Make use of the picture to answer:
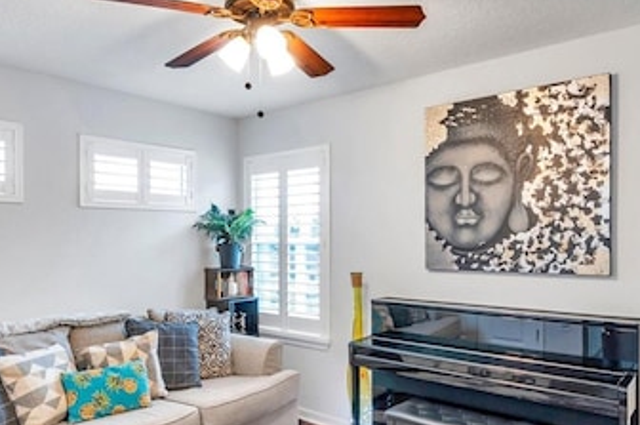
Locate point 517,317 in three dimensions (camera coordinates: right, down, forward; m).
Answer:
(1.16, 0.62, 3.05)

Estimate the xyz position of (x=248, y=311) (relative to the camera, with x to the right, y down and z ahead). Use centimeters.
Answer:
(-64, 88, 448)

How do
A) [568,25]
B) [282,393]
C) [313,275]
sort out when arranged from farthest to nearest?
[313,275] > [282,393] > [568,25]

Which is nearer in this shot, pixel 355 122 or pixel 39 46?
pixel 39 46

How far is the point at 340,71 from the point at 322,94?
561mm

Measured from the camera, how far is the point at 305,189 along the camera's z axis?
14.1ft

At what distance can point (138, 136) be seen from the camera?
4.11 m

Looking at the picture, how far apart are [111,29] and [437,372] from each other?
2646 mm

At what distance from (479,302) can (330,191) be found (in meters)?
1.43

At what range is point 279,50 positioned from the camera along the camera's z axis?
211 centimetres

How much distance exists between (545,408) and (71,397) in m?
2.67

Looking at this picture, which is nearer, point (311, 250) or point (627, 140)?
point (627, 140)

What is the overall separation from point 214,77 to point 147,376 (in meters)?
2.06

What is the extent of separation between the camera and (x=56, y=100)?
361cm

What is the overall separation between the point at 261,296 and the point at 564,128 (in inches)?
110

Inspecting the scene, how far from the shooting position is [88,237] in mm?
3764

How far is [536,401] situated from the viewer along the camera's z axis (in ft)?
8.73

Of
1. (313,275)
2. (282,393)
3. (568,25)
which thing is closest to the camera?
(568,25)

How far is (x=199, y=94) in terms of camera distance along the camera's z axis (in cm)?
406

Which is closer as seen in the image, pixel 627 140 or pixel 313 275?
pixel 627 140

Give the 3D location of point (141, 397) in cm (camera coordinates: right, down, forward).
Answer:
(-106, 110, 298)

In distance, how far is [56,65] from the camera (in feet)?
11.1

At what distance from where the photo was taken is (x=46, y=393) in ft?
8.81
